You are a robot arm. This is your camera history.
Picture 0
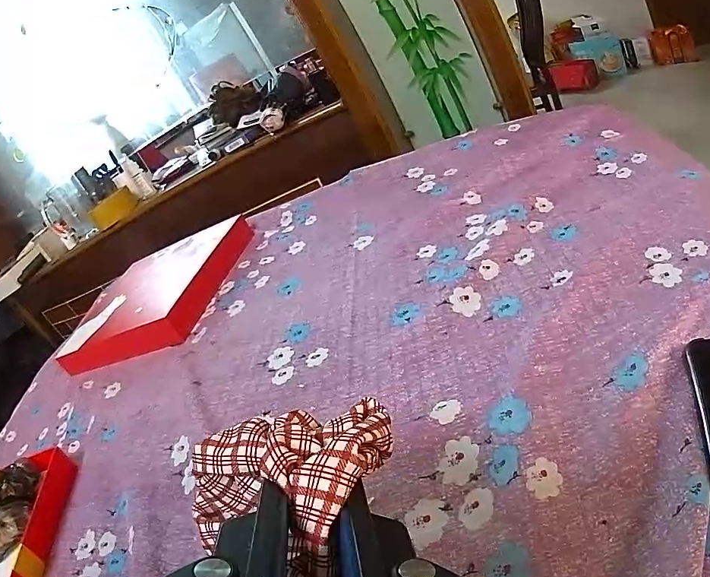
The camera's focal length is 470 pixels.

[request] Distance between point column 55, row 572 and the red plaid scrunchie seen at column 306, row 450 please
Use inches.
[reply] 11.9
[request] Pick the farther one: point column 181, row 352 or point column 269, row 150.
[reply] point column 269, row 150
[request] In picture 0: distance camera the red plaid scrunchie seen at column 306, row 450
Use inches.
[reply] 4.5
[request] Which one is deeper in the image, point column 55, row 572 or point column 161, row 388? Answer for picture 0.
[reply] point column 161, row 388
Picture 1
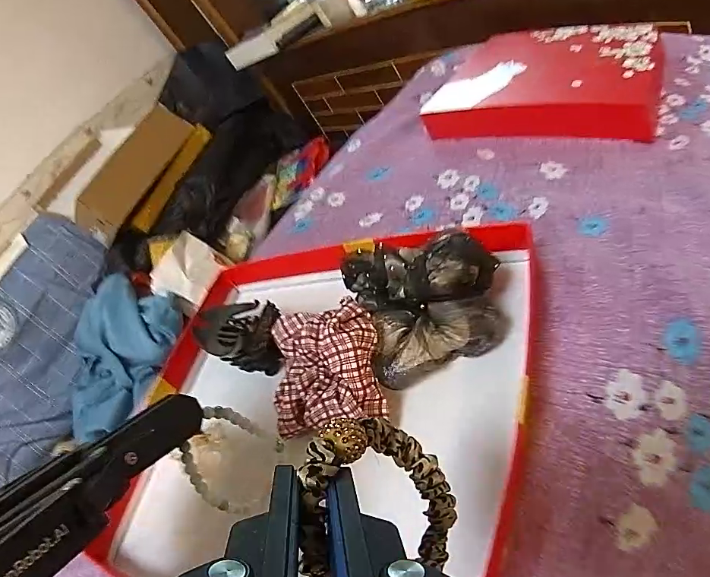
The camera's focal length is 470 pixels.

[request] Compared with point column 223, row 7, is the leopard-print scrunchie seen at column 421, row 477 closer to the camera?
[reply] yes
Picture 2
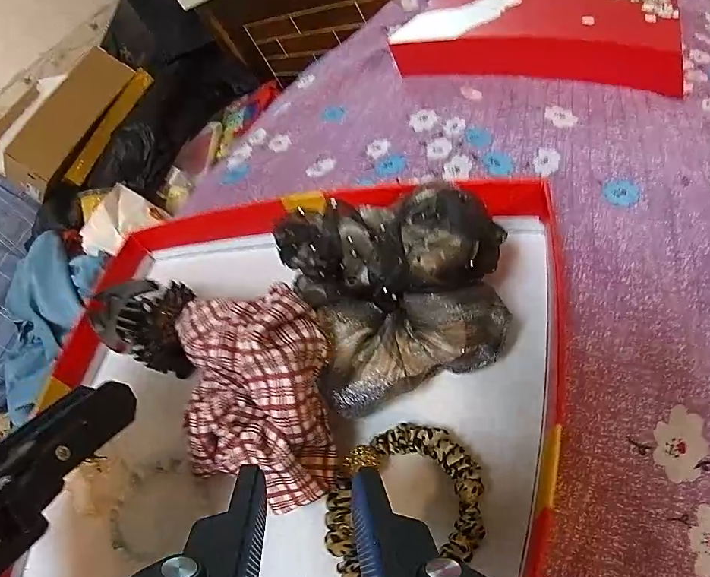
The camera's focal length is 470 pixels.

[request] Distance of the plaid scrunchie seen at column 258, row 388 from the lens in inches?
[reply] 5.8
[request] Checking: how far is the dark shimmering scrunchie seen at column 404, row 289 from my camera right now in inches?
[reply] 6.3
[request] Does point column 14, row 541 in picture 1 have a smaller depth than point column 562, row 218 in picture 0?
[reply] yes
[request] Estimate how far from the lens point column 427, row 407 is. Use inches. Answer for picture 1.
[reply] 9.5
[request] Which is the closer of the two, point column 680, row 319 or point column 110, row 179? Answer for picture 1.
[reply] point column 680, row 319
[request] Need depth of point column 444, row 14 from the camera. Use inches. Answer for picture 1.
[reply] 29.3
